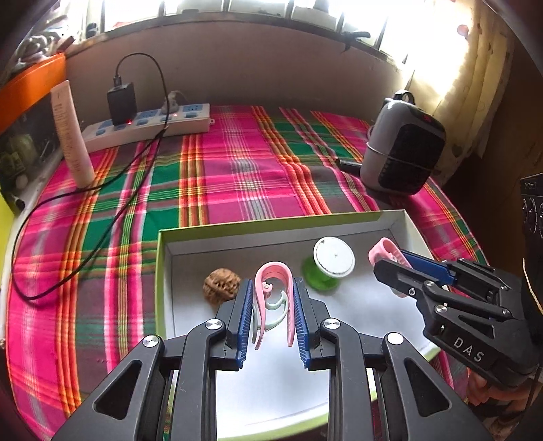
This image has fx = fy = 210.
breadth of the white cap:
35 millimetres
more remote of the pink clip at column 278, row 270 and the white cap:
The white cap
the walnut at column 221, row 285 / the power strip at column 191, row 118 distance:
266 millimetres
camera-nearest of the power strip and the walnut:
The walnut
